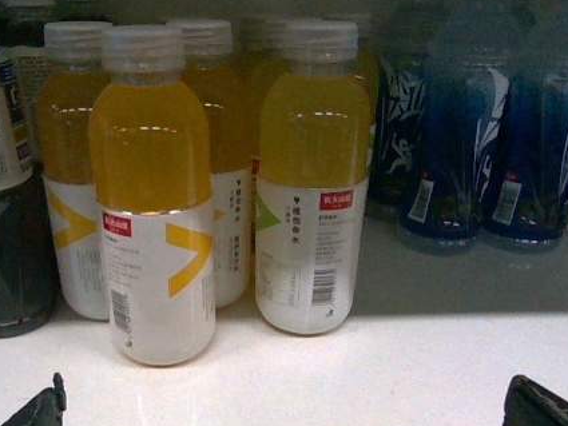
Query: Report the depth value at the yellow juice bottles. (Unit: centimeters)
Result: 26.8 cm
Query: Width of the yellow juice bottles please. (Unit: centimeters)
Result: 6.1 cm
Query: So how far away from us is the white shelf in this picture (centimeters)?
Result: 31.9 cm
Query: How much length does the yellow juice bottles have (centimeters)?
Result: 18.3 cm
